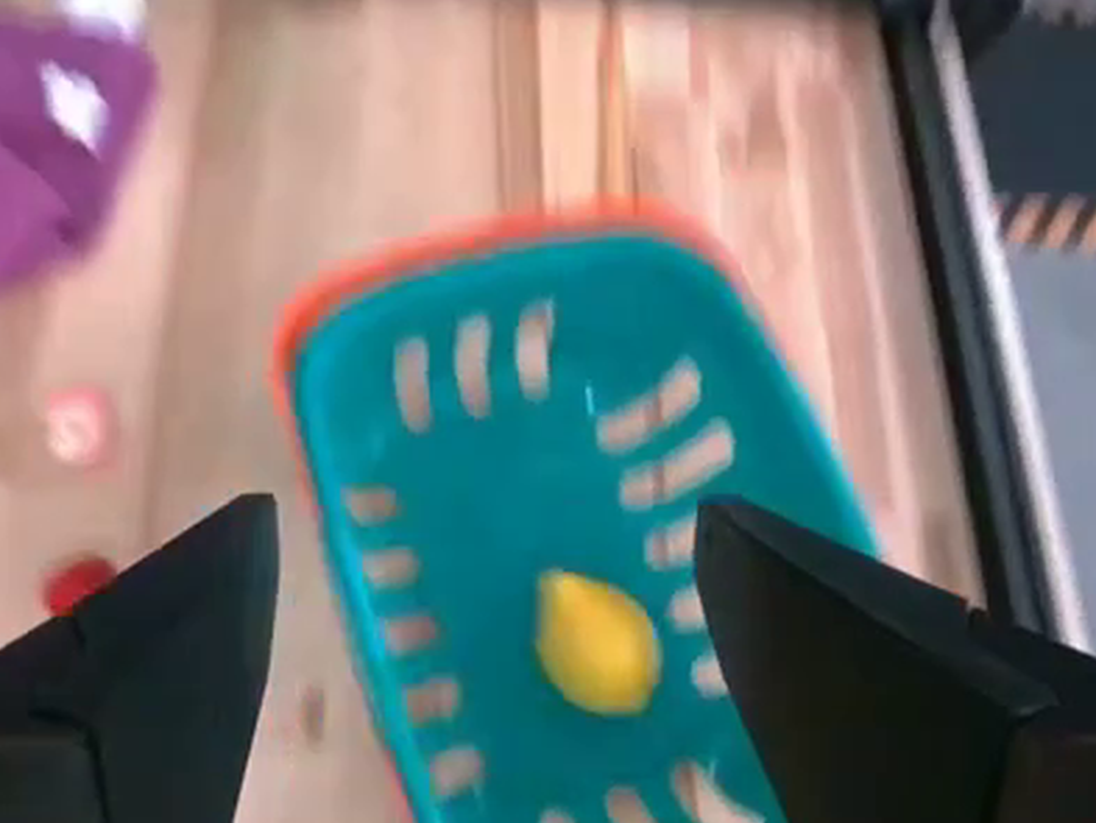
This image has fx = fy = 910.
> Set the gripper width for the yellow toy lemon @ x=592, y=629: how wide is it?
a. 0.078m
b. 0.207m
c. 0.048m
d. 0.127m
c. 0.048m
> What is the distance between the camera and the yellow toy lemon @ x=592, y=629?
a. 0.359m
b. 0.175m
a. 0.359m
